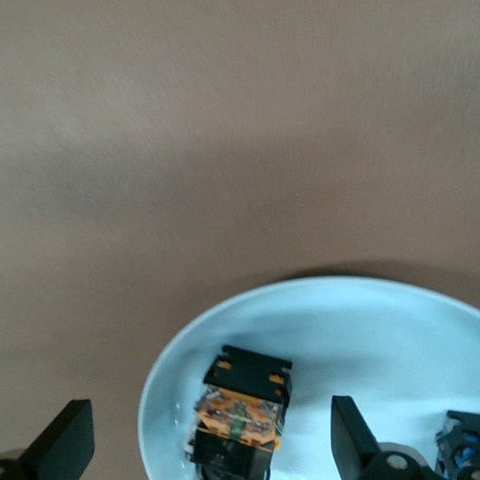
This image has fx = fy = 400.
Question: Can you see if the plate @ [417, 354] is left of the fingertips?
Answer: no

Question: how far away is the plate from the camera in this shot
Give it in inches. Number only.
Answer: 6.2

